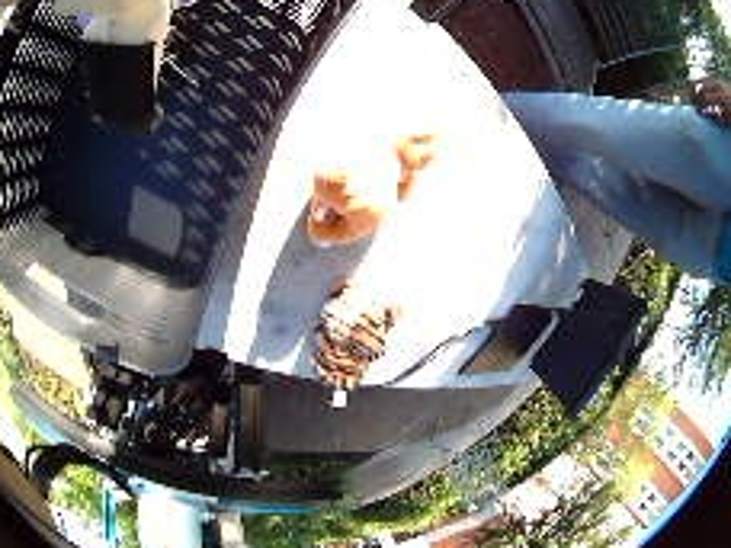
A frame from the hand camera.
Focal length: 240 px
Between the surface at 495,379 and the surface at 222,190, the one more in the foreground is the surface at 222,190.
Between the surface at 485,254 and the surface at 184,197, the one more in the foreground is the surface at 184,197.
Between the surface at 379,193 and the surface at 347,116, the one more in the foreground is the surface at 379,193.
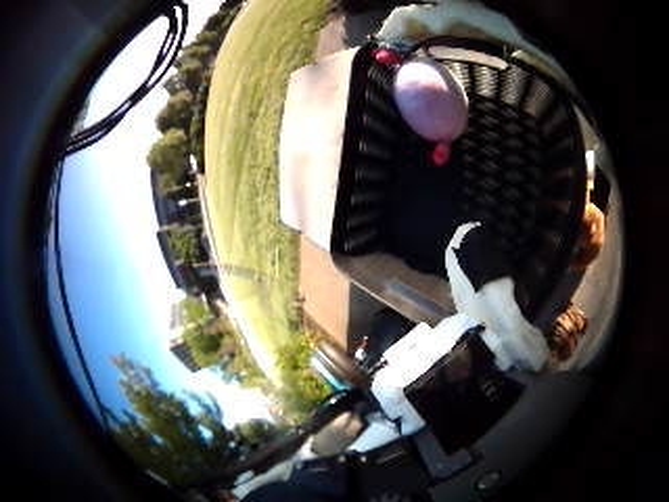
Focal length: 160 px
Between the surface at 304,122 and the surface at 414,254, the one more in the foreground is the surface at 414,254.
Between the surface at 237,141 and the surface at 423,295, the one more in the foreground is the surface at 423,295.
Between the surface at 458,197 and the surface at 404,233, the one more in the foreground is the surface at 458,197.
